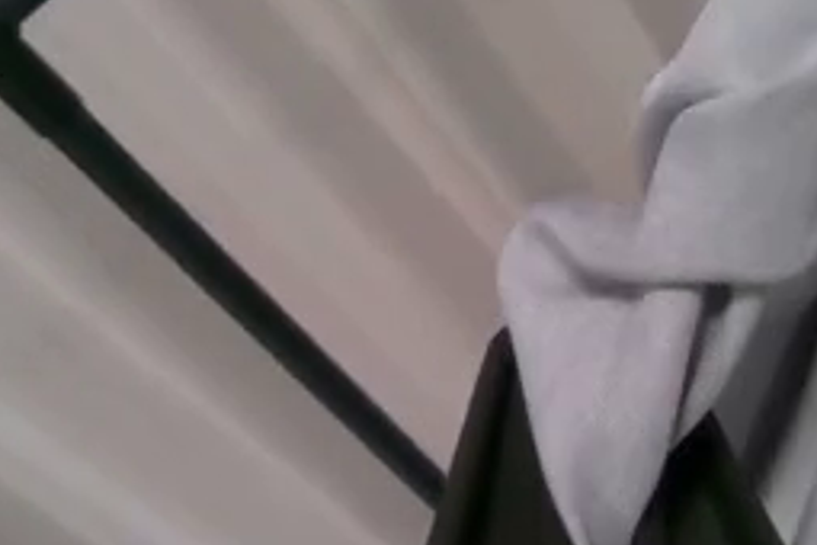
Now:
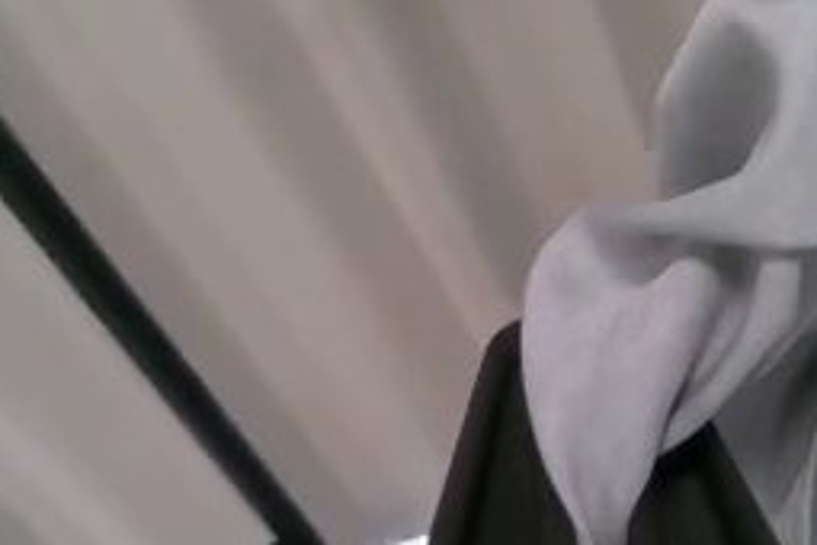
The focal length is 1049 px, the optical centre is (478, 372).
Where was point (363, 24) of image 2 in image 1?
[403, 55]
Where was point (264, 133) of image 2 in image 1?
[331, 179]
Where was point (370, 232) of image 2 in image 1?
[447, 253]
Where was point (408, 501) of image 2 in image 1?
hidden
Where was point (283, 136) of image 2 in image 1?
[350, 178]
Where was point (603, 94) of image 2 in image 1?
[641, 72]
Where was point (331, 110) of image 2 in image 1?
[389, 144]
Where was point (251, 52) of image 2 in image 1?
[306, 105]
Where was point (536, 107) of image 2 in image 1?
[580, 99]
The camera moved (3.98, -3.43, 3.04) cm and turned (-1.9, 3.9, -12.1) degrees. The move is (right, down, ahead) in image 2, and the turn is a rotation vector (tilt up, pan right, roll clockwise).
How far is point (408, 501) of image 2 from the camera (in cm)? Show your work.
Match in image 1: hidden, so can't triangulate
Depth by eye ≈ 147.4 cm
